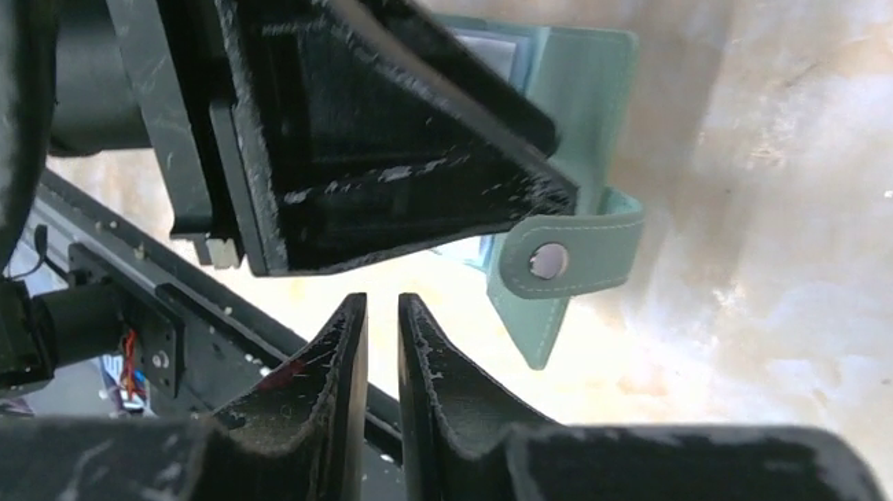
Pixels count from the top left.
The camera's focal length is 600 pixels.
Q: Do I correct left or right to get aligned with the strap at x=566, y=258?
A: Right
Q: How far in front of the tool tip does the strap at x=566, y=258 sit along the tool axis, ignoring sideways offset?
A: 0.6 in
